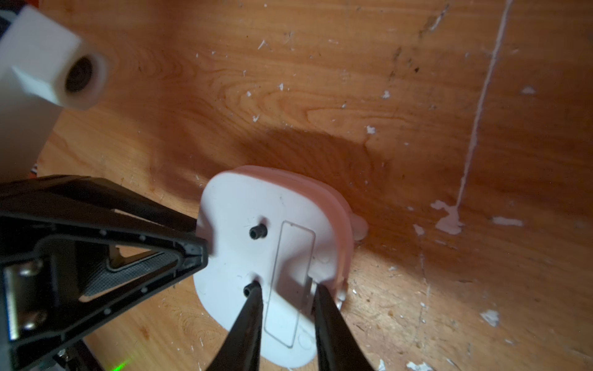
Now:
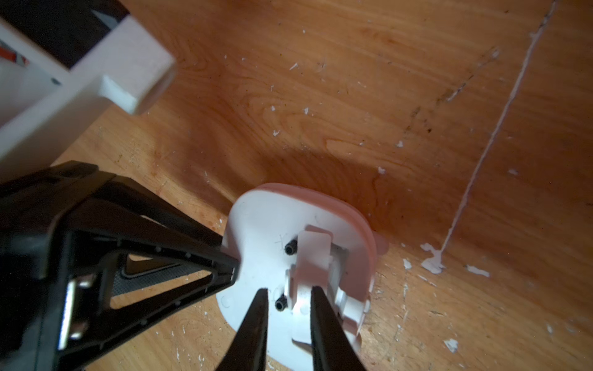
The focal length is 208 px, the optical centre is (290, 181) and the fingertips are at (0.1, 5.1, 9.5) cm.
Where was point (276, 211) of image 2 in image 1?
[244, 193]
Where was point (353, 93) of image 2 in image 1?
[326, 54]
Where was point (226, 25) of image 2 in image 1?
[193, 24]
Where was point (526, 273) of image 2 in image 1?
[572, 211]
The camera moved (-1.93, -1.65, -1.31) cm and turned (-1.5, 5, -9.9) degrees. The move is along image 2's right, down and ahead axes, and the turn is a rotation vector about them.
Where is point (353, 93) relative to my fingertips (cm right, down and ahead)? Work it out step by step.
Match in image 1: (326, 54)
Lens distortion: small
Without the rotation = (326, 54) rotated by (1.5, -5, 9.9) degrees = (330, 55)
Parallax in y = 55 - 93 = -38 px
Pixels from centre = 55 - 181 = -126 px
Depth = (focal length * move down - pixels from centre * move ahead) / parallax = (208 * (-1.65) - (-126) * (-1.31)) / (-38) = (-343.2 - 165.06) / (-38) = -508.26 / (-38) = 13.4 cm
Right of the camera ~ 4.1 cm
Down from the camera ~ -5.2 cm
From the fingertips = (right, down, depth) - fingertips = (4.1, -5.2, 13.4) - (0.1, 5.1, 9.5) = (4.0, -10.3, 3.9) cm
Between the fingers? no
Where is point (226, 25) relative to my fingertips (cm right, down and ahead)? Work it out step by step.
Match in image 1: (193, 24)
Lens distortion: small
Without the rotation = (193, 24) rotated by (1.5, -5, 9.9) degrees = (199, -8)
Parallax in y = -8 - 25 = -33 px
Pixels from centre = -8 - 181 = -189 px
Depth = (focal length * move down - pixels from centre * move ahead) / parallax = (208 * (-1.65) - (-189) * (-1.31)) / (-33) = (-343.2 - 247.59) / (-33) = -590.79 / (-33) = 17.9 cm
Right of the camera ~ -5.5 cm
Down from the camera ~ -12.5 cm
From the fingertips = (right, down, depth) - fingertips = (-5.5, -12.5, 17.9) - (0.1, 5.1, 9.5) = (-5.6, -17.6, 8.4) cm
Between the fingers? no
